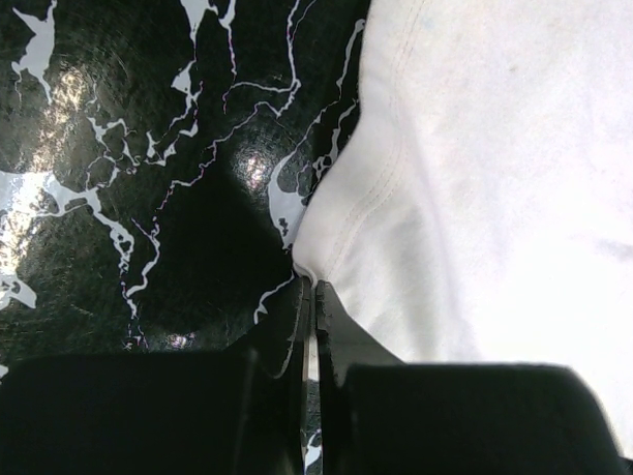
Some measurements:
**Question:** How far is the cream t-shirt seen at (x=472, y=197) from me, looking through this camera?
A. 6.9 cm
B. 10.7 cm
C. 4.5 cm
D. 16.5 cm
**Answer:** D

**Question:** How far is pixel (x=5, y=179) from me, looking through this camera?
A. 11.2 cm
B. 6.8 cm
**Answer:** A

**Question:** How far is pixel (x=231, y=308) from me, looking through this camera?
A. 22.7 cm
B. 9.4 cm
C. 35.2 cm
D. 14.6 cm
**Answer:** D

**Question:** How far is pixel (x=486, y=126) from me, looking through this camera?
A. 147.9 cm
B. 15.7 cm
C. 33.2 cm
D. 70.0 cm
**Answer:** B

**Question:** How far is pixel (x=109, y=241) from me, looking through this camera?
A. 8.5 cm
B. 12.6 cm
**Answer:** B

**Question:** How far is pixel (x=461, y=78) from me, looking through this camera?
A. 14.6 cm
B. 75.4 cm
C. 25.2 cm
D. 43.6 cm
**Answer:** A

